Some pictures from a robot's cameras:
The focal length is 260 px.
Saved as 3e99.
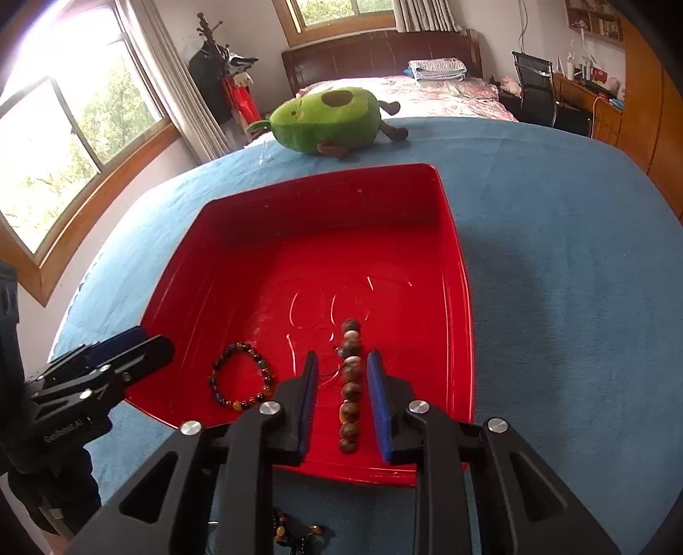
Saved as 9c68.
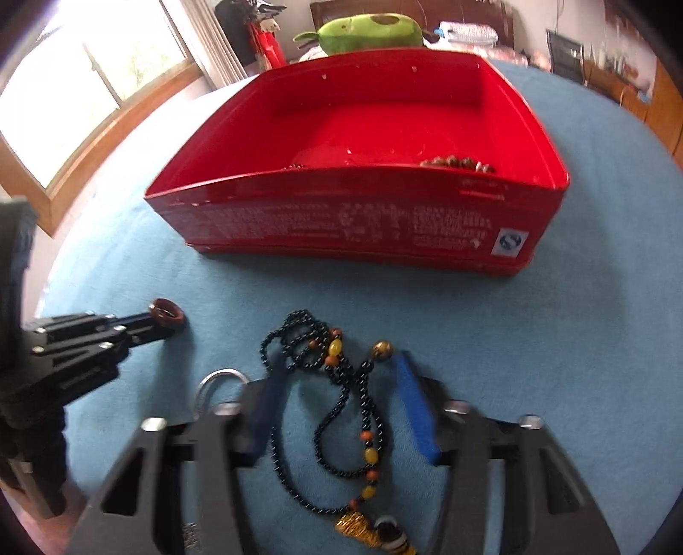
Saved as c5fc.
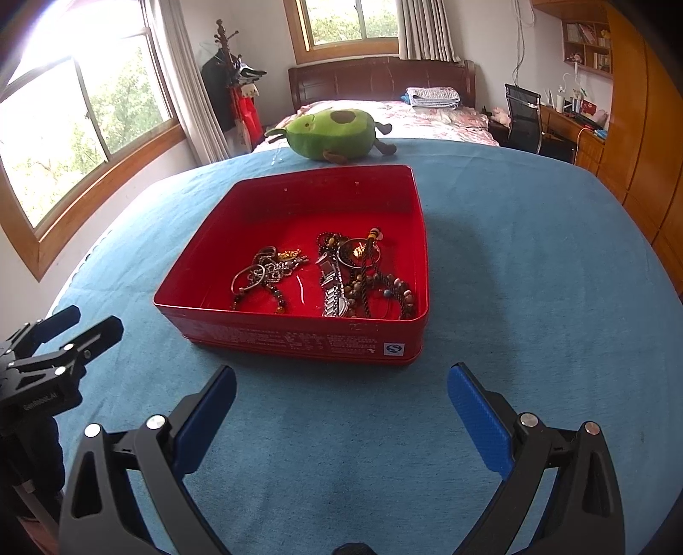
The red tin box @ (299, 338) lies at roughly 7.8 inches from the camera.
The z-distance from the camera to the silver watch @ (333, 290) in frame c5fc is 10.3 inches.
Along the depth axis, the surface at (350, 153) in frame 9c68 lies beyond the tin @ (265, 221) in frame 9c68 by 2.7 inches.
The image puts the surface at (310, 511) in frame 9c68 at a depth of 3.9 inches.
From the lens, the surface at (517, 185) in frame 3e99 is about 10.0 inches away.
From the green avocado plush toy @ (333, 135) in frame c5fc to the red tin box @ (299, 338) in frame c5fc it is 16.2 inches.
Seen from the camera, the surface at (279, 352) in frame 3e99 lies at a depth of 8.4 inches.
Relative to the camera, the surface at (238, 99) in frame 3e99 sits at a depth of 64.2 inches.
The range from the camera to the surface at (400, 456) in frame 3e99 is 2.4 inches.
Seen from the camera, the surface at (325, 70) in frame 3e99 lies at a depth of 71.5 inches.
